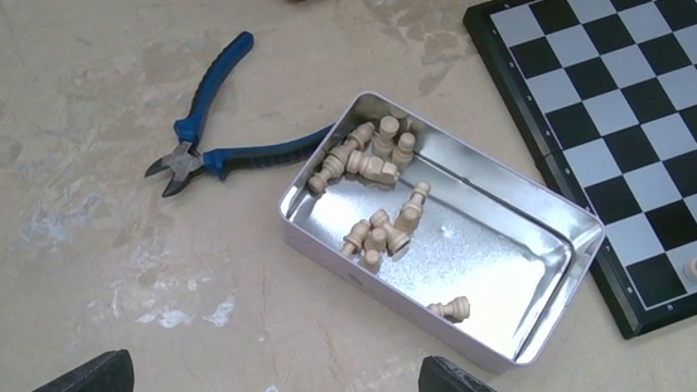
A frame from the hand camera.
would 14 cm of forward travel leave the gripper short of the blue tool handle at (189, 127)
yes
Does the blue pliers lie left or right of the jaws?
Confirmed: left.
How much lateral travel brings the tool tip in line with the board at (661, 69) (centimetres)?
It's 28.6 cm right.
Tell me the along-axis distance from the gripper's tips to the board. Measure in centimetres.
31.7 cm ahead.
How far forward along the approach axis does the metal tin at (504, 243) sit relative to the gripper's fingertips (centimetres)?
Roughly 20.3 cm ahead of the tips.
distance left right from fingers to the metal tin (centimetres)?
Around 15.6 cm right.
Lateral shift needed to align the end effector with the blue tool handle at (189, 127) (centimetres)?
7.8 cm left or so.
